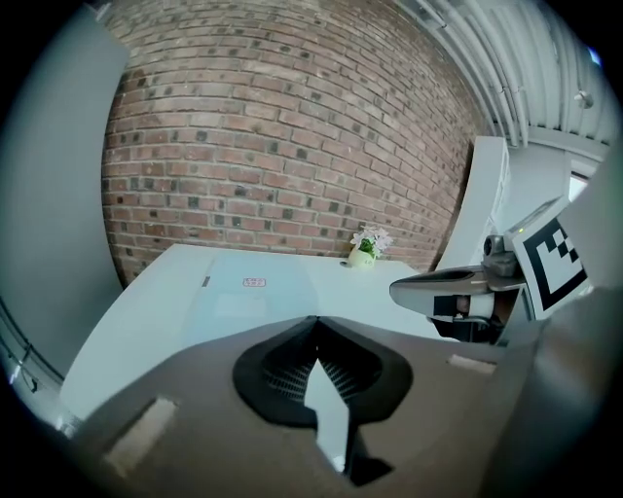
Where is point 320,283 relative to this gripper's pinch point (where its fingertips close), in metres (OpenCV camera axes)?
(0.015, 0.071, 0.366)

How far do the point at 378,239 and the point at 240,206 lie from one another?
547 millimetres

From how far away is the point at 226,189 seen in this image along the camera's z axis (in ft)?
1.48

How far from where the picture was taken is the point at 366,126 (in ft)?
1.65

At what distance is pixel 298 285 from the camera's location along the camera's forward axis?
34.9cm

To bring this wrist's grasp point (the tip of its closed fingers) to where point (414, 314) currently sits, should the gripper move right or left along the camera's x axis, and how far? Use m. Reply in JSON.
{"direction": "right", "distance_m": 0.320}

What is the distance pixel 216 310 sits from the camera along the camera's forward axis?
21.8cm

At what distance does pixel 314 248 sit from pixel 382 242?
11.46 inches

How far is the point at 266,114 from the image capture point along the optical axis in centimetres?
38.7

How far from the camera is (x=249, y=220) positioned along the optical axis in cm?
52.2

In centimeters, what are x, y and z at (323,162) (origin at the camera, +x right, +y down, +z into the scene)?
(3.8, -31.9, 52.0)

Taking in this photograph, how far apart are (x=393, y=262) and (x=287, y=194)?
69.8 centimetres

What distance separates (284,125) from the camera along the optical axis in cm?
42.2

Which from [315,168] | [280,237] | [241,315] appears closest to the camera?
[241,315]

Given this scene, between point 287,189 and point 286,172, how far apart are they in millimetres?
60

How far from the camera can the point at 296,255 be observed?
0.62 metres

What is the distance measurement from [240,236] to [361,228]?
545 mm

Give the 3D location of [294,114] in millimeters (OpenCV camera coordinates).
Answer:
(-68, -464, 412)

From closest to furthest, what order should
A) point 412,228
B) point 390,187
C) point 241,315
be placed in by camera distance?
point 241,315, point 390,187, point 412,228

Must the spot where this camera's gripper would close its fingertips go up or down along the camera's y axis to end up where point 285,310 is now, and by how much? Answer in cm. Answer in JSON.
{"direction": "down", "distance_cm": 7.1}

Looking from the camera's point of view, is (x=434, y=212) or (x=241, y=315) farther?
(x=434, y=212)

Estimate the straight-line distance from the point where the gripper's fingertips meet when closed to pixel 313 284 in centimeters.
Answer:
35.9

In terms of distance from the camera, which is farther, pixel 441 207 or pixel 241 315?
pixel 441 207

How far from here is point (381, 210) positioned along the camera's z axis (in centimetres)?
69.7

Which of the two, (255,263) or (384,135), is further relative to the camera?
(384,135)

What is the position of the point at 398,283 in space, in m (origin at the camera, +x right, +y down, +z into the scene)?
(0.096, 0.043, 0.150)

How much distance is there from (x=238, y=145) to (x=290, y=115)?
0.681 ft
